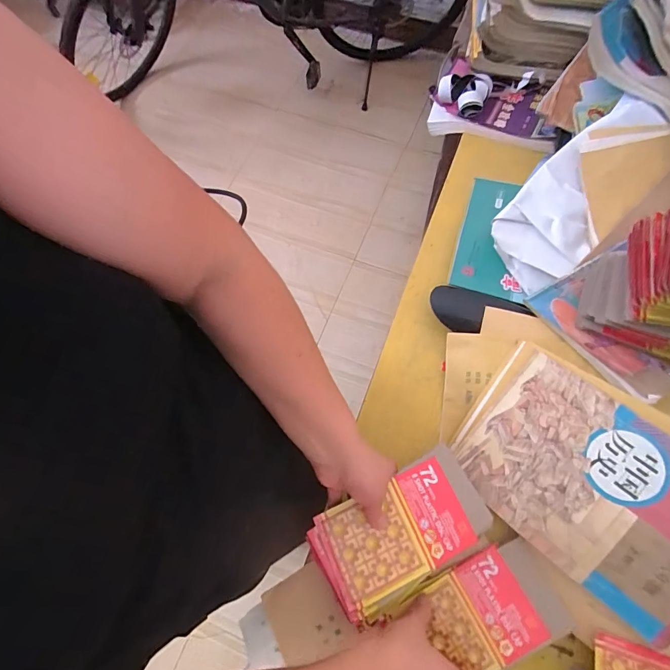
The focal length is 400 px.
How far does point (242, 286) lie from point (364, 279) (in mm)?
1214

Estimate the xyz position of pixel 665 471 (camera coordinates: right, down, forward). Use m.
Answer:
(0.344, 0.141, 0.405)

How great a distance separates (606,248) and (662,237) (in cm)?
16.4

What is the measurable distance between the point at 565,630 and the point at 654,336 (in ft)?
1.09

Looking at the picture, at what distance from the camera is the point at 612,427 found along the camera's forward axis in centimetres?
43.2

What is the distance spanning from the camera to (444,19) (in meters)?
1.73

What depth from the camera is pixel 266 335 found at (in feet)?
1.04

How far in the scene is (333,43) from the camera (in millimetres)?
1813

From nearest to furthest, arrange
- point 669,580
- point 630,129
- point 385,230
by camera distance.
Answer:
point 669,580, point 630,129, point 385,230

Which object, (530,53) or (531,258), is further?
(530,53)

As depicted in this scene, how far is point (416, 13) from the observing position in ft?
5.61

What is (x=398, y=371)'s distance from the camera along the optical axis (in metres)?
0.57

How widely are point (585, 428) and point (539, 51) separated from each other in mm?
661

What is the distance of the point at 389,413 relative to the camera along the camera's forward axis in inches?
21.65

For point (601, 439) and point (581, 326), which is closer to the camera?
point (601, 439)

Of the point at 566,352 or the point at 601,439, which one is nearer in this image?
the point at 601,439

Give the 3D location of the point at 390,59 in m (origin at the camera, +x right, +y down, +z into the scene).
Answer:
(0.288, -1.414, 1.981)

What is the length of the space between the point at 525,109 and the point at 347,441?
2.275 ft

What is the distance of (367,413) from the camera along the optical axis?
0.55 meters

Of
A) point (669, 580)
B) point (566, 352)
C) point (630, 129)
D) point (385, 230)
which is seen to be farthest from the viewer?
point (385, 230)

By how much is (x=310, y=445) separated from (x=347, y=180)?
1.54 meters

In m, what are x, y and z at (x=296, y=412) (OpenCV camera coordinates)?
(-0.032, 0.067, 0.351)

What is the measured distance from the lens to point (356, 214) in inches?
62.94
